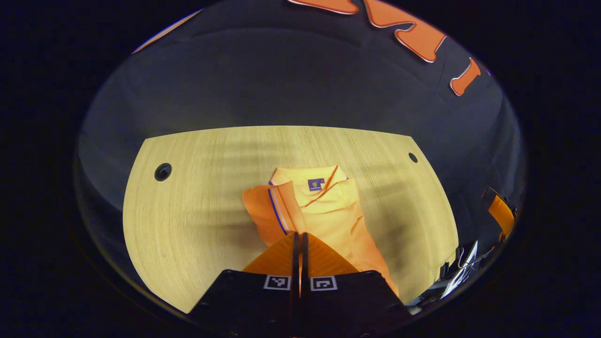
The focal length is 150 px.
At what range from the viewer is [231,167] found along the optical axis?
0.332 m

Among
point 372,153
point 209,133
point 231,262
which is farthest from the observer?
point 372,153

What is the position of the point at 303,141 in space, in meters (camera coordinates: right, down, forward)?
(0.007, -0.106, 0.428)

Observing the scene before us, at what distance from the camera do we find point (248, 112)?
1.138ft

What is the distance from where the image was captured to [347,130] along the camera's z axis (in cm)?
50.1

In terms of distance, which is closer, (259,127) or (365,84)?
(365,84)

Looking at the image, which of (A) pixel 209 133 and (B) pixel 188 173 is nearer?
(B) pixel 188 173

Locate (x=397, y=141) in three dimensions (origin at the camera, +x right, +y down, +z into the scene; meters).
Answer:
(0.426, -0.158, 0.548)

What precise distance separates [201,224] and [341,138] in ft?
1.558

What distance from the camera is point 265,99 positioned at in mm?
320

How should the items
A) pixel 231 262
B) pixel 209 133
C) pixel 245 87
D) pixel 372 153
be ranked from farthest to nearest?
pixel 372 153 → pixel 209 133 → pixel 245 87 → pixel 231 262

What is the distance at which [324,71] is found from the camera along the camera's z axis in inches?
10.31

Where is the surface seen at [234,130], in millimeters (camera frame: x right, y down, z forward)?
(-198, -143, 397)

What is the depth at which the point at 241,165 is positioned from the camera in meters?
0.341

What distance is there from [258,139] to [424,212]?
0.589m

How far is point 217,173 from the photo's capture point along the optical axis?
1.030 feet

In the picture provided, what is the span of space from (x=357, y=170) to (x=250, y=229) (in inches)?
12.59

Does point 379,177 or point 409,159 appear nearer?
point 379,177

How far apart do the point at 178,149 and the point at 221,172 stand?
7.35 inches

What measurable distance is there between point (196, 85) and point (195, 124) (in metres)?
0.138

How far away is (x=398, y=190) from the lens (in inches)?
15.11

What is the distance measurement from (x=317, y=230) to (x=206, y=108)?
0.406 m

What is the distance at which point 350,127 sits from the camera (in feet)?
1.634
